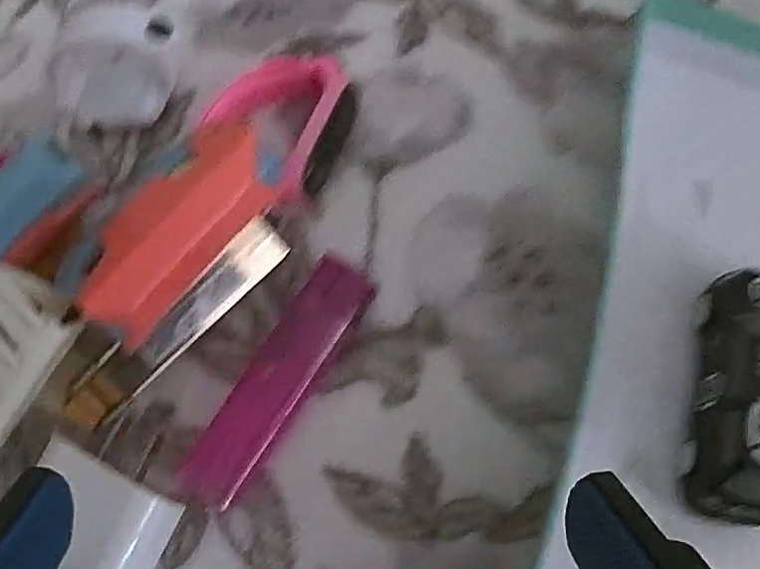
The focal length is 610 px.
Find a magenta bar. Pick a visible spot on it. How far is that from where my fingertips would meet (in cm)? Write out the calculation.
Where the fingertips would meet: pixel (318, 464), depth ≈ 12.9 cm
Magenta bar: pixel (279, 382), depth ≈ 17.4 cm
Ahead = object depth - fingertip depth = 17.4 - 12.9 = 4.5 cm
Right of the fingertips ≈ -1.1 cm
Down from the fingertips ≈ -1.2 cm
Distance = √(ahead² + right² + down²) = √(4.5² + (-1.1)² + (-1.2)²) = 4.8 cm
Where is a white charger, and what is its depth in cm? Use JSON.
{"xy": [115, 551], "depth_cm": 14.7}
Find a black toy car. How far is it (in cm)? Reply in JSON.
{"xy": [746, 392], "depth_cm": 12.6}
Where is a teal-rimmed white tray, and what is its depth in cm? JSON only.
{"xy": [623, 352], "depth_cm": 16.4}
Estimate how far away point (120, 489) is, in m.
0.152
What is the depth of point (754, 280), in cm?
14.6
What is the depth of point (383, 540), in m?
0.160
